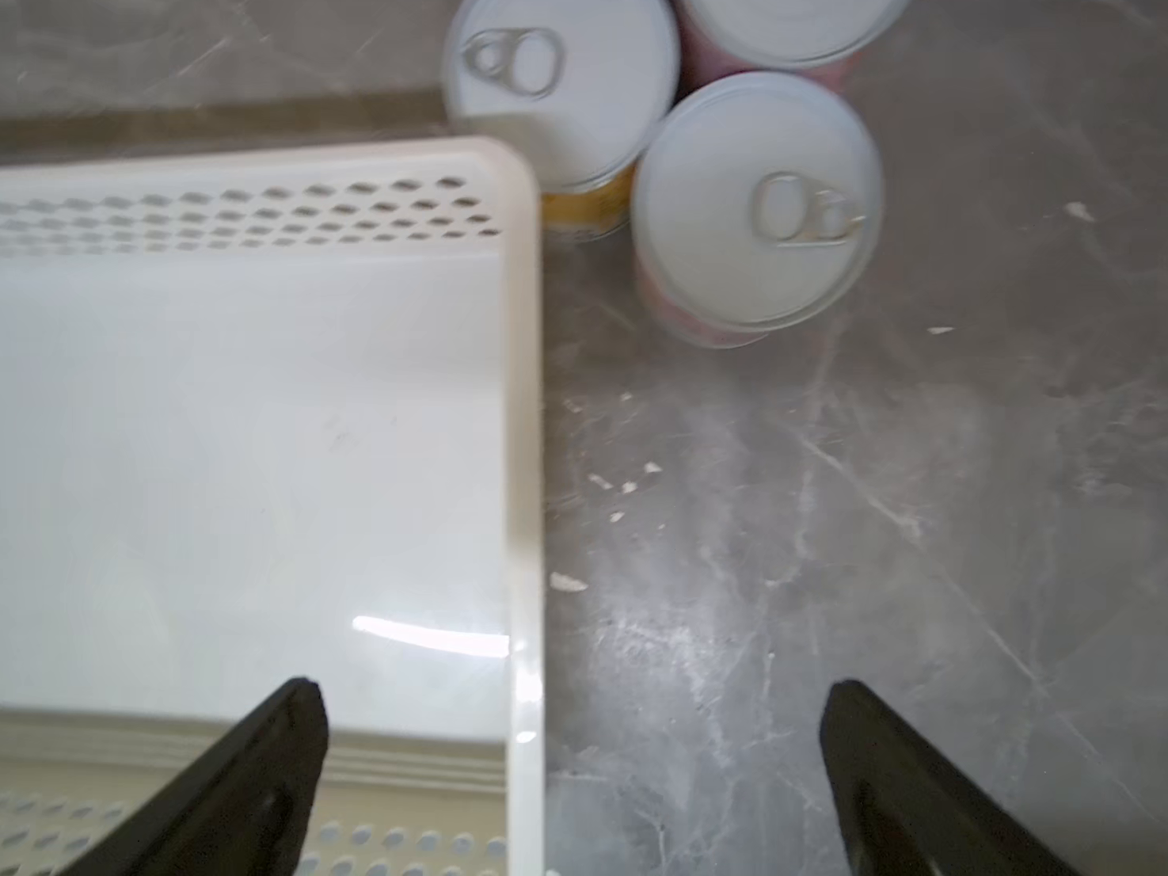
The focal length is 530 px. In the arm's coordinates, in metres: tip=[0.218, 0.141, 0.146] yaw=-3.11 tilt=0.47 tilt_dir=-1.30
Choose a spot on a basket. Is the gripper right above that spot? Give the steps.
Basket: pixel (165, 432)
Going straight down, the gripper lands at: (604, 523)
Gap right in the image ≈ -0.212 m
Gap up in the image ≈ 0.036 m
Image right, in the arm's axes = (cos(yaw), sin(yaw)) = (cos(-3.11), sin(-3.11)) = (-1.000, -0.032)
Image up, in the arm's axes = (-sin(yaw), cos(yaw)) = (0.032, -1.000)
Move = gap right × image right + gap up × image up = -0.212 × (-1.000, -0.032) + 0.036 × (0.032, -1.000) = (0.213, -0.029) m
New position = tip + move = (0.218, 0.141) + (0.213, -0.029) = (0.431, 0.112) m
Distance to move = √(0.213² + (-0.029)²) = 0.215 m
Lined up (within 0.02 m)? 0.215 ≥ 0.02, so no
